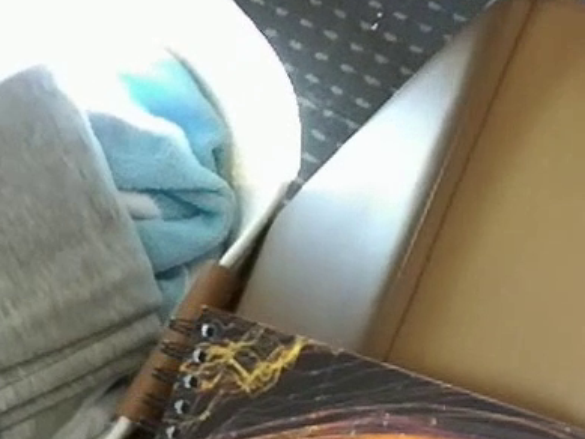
point-to-point distance the spot at x=411, y=355–the spot at x=494, y=53 (cm) = 11
the spot at x=236, y=333 depth from viewpoint (cm) = 34
estimated depth of the spot at x=21, y=196 (cm) = 70
more distant: the spot at x=411, y=355 or the spot at x=176, y=336 = spot at x=176, y=336
measured depth of the spot at x=494, y=53 (cm) = 40
the spot at x=403, y=191 observed depth (cm) = 40
depth reading for the spot at x=352, y=26 (cm) = 115
